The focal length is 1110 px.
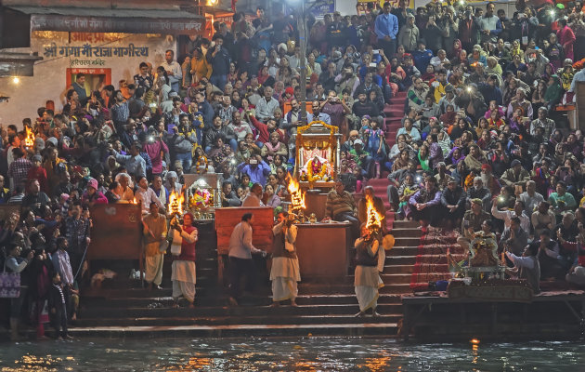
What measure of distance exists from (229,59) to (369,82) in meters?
4.10

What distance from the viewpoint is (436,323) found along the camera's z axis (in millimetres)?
17562

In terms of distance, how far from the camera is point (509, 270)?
1833 centimetres

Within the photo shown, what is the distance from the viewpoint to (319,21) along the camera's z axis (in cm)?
3150

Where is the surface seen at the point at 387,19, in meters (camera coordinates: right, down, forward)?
(2.66, -4.66, 31.14)

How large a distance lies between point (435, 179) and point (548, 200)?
222 cm

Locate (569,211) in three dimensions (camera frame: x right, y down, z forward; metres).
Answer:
(4.99, 0.46, 20.08)

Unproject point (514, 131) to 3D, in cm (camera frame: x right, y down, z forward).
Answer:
(482, -118, 2419)

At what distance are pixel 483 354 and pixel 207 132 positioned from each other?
39.4ft

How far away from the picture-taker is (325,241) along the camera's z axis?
66.1 feet

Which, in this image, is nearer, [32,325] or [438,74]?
[32,325]

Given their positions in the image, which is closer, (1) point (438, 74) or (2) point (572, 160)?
(2) point (572, 160)

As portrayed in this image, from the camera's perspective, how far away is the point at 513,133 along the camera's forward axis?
23.7 meters

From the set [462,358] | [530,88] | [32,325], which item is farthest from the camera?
[530,88]

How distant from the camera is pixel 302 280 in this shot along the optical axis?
65.7 ft

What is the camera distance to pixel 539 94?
26.1 metres

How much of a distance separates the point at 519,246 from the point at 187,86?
12.4 meters

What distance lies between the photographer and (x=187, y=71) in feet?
98.2

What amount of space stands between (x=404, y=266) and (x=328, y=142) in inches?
138

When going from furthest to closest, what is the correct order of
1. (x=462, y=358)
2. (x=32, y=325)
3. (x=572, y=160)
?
(x=572, y=160) → (x=32, y=325) → (x=462, y=358)

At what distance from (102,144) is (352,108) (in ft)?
22.7

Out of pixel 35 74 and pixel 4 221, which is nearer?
pixel 4 221

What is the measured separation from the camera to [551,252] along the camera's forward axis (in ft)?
63.2
